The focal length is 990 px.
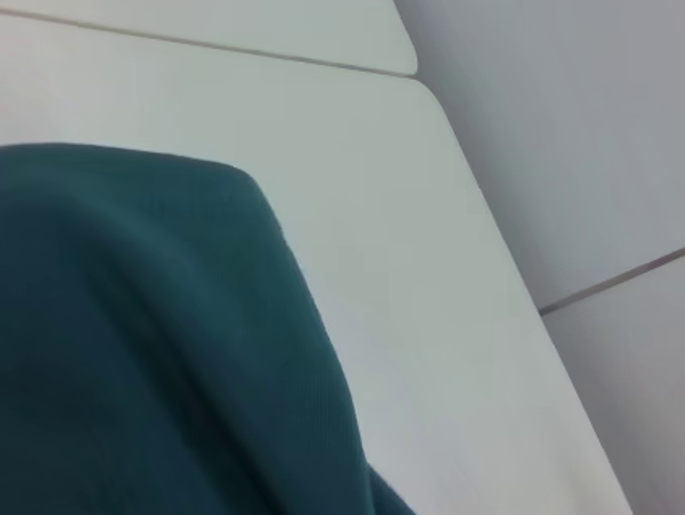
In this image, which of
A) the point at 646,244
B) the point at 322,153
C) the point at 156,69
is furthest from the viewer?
the point at 646,244

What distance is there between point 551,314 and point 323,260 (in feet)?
0.914

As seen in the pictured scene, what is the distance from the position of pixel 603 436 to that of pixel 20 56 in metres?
0.513

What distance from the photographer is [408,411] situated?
1.775 ft

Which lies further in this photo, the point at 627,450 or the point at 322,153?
the point at 627,450

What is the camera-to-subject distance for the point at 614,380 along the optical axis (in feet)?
2.453

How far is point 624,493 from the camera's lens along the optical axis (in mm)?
741

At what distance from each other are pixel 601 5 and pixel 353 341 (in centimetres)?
34.7

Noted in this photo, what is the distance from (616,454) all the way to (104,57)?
48.3 centimetres

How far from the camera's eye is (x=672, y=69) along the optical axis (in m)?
0.702

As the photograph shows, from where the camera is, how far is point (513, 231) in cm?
76.8

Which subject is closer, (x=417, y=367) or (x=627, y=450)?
(x=417, y=367)

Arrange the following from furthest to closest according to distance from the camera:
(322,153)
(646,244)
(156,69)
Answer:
(646,244) → (322,153) → (156,69)

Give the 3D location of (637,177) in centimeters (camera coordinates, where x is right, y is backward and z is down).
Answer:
(20.9, -72.2, -5.7)

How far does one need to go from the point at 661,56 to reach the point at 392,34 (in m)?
0.190

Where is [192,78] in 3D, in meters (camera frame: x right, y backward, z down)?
(-0.079, -0.514, -0.094)

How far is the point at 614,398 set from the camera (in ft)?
2.458

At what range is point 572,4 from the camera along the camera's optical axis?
73.1 cm

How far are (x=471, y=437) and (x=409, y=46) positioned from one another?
32.4 cm

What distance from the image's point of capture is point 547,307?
2.489 ft

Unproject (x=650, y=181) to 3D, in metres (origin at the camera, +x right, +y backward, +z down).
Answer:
(0.216, -0.718, -0.054)

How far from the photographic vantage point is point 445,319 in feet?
2.034
